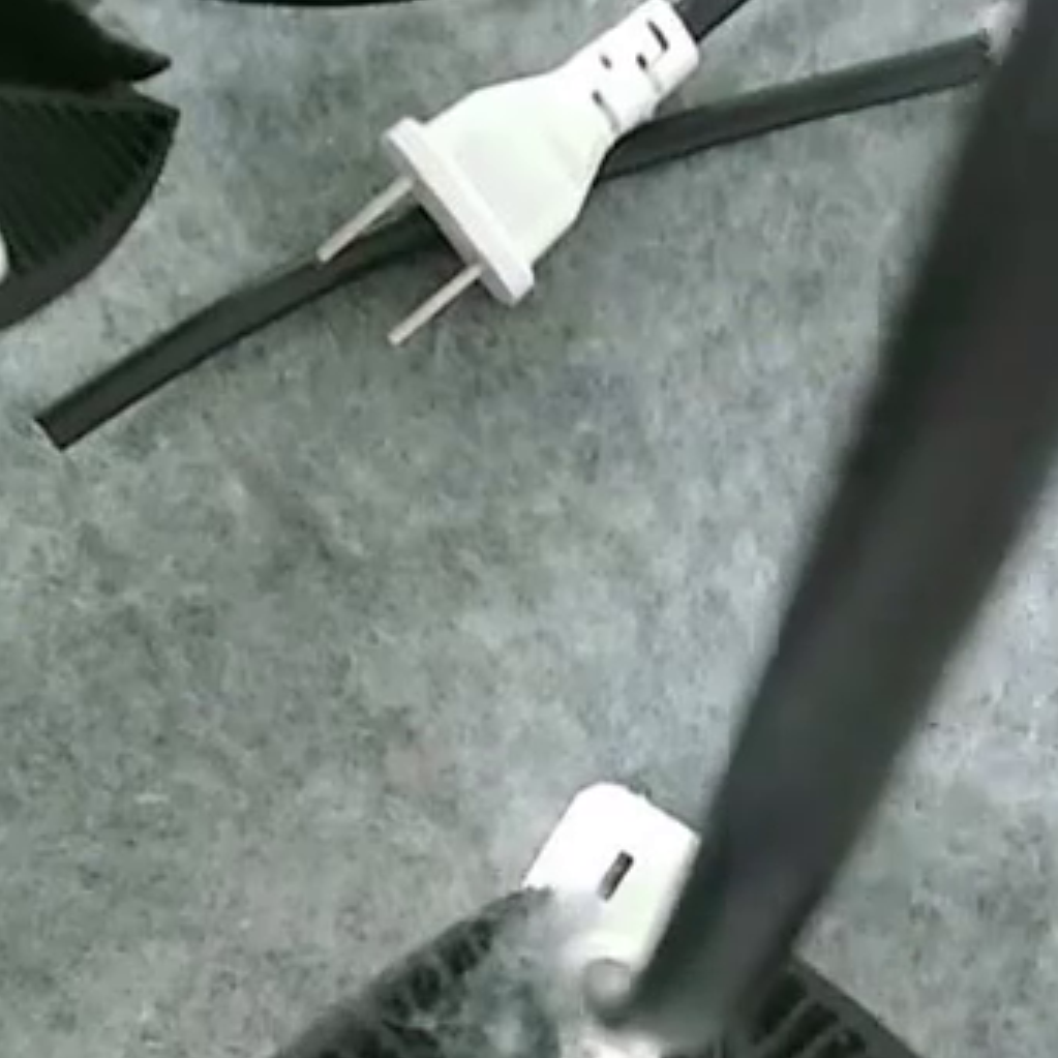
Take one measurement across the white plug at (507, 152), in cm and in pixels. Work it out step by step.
Actual span ~ 2.1 cm
Edges: (478, 91), (553, 244)
Span in the image = sqrt((553 - 478)**2 + (244 - 91)**2) = 170 px
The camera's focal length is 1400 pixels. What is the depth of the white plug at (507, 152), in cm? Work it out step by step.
Distance = focal length * actual span / span in the image = 1400 * 2.1 / 170 = 17.3 cm
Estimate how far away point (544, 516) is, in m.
0.187
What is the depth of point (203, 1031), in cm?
17.6
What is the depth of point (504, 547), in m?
0.186
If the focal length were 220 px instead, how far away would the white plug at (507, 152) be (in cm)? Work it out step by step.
Distance = focal length * actual span / span in the image = 220 * 2.1 / 170 = 2.7 cm
